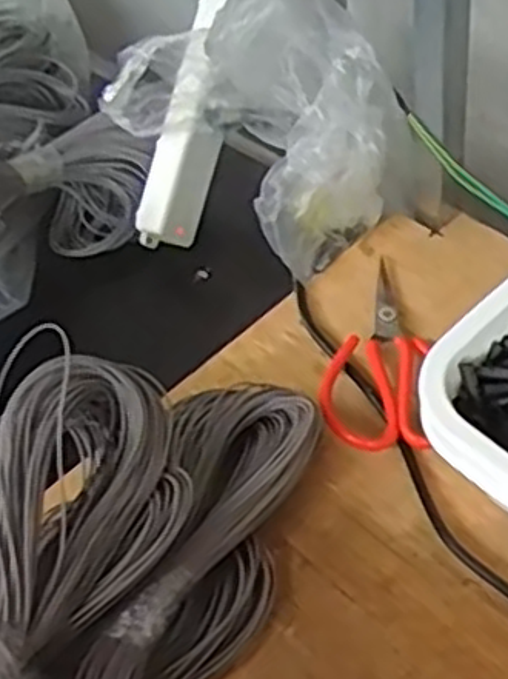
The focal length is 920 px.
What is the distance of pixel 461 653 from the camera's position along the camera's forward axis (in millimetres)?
455

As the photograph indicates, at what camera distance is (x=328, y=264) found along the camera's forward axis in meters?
0.656

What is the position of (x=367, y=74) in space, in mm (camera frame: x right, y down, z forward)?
(73, -169, 593)

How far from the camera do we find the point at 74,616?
454 millimetres

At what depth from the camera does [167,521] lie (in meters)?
0.475

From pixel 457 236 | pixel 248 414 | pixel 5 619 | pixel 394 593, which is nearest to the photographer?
pixel 5 619

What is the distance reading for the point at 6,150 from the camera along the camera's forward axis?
2.421ft

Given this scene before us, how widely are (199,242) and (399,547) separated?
35.0 cm

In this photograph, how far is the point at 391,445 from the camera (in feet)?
1.769

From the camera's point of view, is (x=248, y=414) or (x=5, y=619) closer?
(x=5, y=619)

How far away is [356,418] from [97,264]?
297mm

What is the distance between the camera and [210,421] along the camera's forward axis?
55.7 centimetres

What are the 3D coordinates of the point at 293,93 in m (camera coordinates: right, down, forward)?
(0.028, -0.163, 0.624)

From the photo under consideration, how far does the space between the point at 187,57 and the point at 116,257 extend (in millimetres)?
166

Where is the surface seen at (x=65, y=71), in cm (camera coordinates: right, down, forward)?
(-16.6, -24.0, 87.4)

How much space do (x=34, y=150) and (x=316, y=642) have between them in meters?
0.459

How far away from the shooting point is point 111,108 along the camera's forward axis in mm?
708

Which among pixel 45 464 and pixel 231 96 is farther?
pixel 231 96

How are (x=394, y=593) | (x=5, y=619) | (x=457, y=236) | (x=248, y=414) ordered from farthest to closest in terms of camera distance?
(x=457, y=236), (x=248, y=414), (x=394, y=593), (x=5, y=619)

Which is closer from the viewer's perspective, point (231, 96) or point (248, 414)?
point (248, 414)

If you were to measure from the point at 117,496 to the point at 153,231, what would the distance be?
32.4cm

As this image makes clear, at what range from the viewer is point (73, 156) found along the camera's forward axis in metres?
0.774

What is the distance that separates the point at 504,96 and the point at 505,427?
299 mm
